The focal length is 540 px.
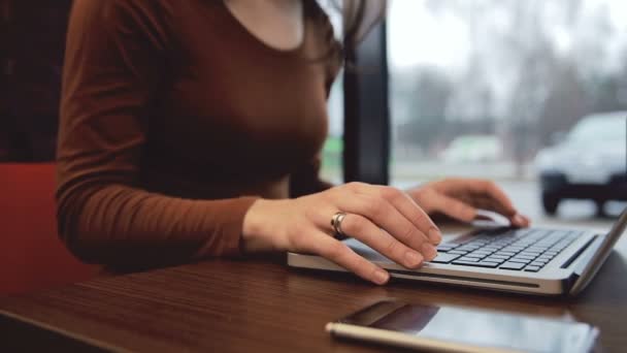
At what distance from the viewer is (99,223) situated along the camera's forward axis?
0.70 m

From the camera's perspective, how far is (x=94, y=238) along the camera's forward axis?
27.7 inches

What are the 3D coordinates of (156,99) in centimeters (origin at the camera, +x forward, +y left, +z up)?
(87, 25, 12)

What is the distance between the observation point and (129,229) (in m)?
0.68

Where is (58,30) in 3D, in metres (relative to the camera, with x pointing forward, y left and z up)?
(1.28, 0.60, 0.35)

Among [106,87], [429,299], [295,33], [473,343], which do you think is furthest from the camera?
[295,33]

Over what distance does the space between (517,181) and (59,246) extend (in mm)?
1995

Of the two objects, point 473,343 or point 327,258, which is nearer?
point 473,343

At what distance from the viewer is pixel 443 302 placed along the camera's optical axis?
0.44 m

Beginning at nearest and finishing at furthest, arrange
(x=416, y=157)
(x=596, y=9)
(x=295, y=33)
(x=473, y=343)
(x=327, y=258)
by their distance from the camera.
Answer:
1. (x=473, y=343)
2. (x=327, y=258)
3. (x=295, y=33)
4. (x=596, y=9)
5. (x=416, y=157)

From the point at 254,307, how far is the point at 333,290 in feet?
0.28

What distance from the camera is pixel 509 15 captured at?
6.64 feet

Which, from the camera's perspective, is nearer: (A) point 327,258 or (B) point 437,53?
(A) point 327,258

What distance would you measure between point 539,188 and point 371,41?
5.49ft

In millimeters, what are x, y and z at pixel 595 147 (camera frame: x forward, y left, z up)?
(2721, -1419, 148)

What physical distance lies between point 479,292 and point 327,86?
87 centimetres

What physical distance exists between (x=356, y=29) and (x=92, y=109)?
23.7 inches

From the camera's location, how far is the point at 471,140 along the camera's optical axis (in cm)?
228

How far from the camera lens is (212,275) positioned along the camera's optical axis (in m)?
0.56

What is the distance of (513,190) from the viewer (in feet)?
8.02

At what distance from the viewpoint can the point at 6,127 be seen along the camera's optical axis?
1.15m

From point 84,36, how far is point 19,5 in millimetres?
567

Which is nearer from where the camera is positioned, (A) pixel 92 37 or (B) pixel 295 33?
(A) pixel 92 37
